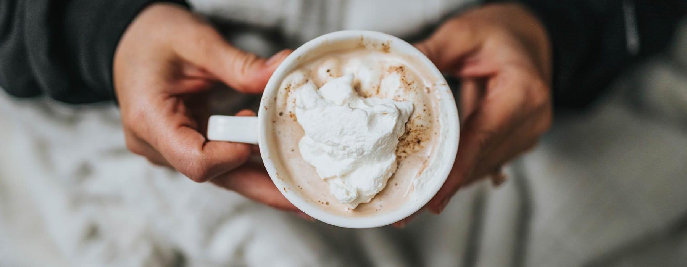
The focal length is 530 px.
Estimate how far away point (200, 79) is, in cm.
31.7
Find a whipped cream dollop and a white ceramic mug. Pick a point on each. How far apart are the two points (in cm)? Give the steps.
Whipped cream dollop: pixel (350, 137), depth ~ 23.4 cm
White ceramic mug: pixel (267, 113), depth ~ 24.9 cm
Gap across the image ~ 4.0 cm
Depth gap = 24.9 - 23.4 = 1.5 cm
Straight-line distance = sqrt(gap across the image**2 + depth gap**2) = sqrt(4.0**2 + 1.5**2) = 4.3 cm
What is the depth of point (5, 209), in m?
0.372
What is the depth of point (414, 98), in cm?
25.3
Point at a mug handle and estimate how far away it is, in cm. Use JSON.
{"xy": [233, 129], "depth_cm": 24.9}
